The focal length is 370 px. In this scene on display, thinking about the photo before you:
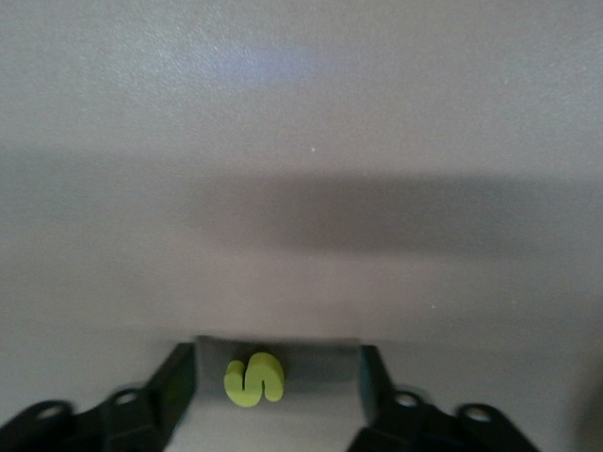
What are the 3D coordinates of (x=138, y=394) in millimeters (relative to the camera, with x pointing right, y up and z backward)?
(-52, -53, -114)

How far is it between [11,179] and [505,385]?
0.223 m

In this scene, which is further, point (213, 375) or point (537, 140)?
point (213, 375)

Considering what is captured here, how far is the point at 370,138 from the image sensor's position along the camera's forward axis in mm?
135

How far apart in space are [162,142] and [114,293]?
0.068m

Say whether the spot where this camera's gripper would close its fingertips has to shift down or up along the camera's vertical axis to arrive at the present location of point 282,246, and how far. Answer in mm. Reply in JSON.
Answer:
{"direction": "up", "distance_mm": 52}

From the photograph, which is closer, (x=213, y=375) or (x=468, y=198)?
(x=468, y=198)

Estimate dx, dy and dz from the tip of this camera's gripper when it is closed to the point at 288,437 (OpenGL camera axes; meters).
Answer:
(0.004, -0.038, -0.004)

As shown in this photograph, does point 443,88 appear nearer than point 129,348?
Yes

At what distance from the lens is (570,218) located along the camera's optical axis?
0.456 feet

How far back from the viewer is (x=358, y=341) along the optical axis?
0.155 meters

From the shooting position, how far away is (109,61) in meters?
0.132

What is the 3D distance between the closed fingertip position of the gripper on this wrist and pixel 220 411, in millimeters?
37

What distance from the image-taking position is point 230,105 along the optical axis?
13.4 cm

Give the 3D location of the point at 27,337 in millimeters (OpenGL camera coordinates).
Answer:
(-123, -49, -161)

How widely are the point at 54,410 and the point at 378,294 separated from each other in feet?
0.378

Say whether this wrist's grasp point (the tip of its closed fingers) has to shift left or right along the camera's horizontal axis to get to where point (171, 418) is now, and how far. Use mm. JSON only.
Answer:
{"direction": "left", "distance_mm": 36}

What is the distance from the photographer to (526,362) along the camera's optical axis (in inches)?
6.06

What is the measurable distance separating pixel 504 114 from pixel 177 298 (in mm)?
146

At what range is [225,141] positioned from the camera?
0.138 metres

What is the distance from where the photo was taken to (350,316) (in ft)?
0.499

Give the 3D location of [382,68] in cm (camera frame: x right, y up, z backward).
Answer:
(2.8, 5.7, -12.9)

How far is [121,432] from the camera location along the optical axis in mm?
96
